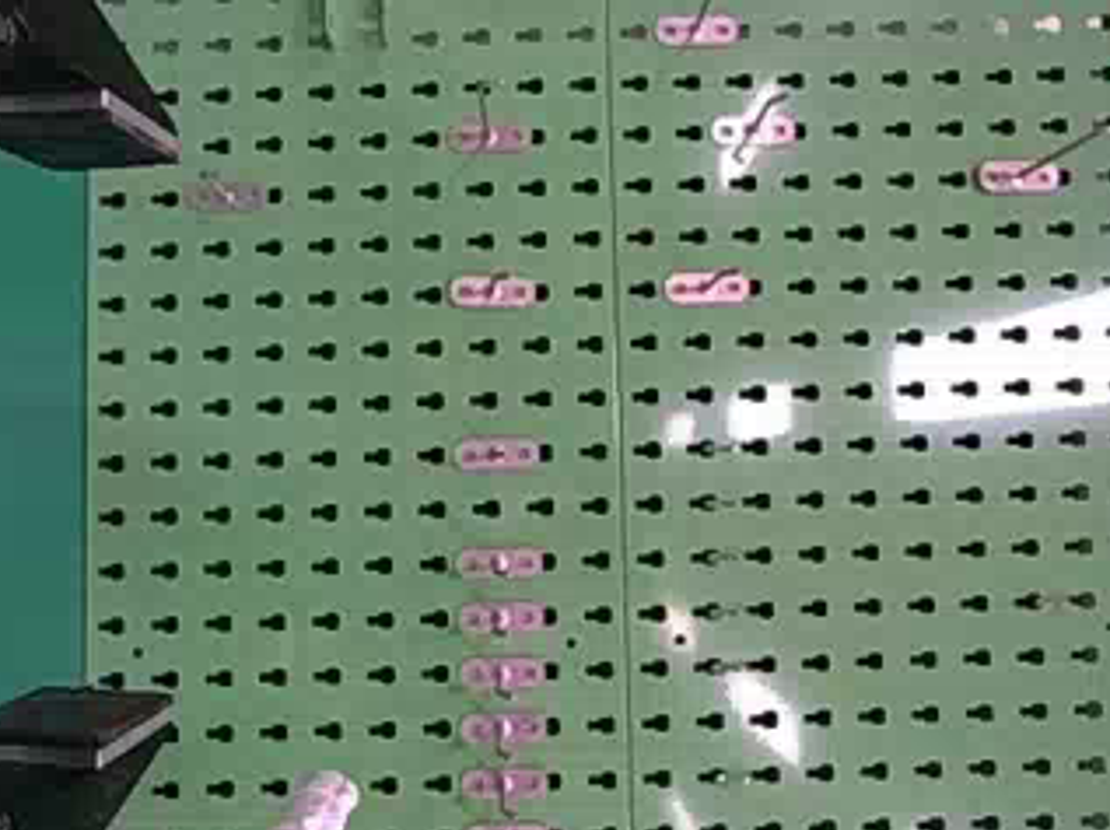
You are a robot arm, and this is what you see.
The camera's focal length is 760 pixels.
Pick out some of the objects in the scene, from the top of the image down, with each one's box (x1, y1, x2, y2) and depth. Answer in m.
- pink pegboard hook: [448, 81, 532, 154]; 0.714 m
- pink pegboard hook: [711, 91, 798, 161]; 0.714 m
- pink pegboard hook: [977, 161, 1064, 196]; 0.709 m
- pink pegboard hook: [665, 270, 753, 308]; 0.705 m
- pink pegboard hook: [448, 273, 543, 308]; 0.704 m
- pink pegboard hook: [455, 438, 546, 473]; 0.698 m
- pink pegboard hook: [459, 546, 546, 578]; 0.693 m
- pink pegboard hook: [459, 602, 546, 637]; 0.694 m
- pink pegboard hook: [462, 658, 546, 697]; 0.688 m
- pink pegboard hook: [462, 711, 550, 756]; 0.686 m
- pink pegboard hook: [462, 767, 550, 816]; 0.684 m

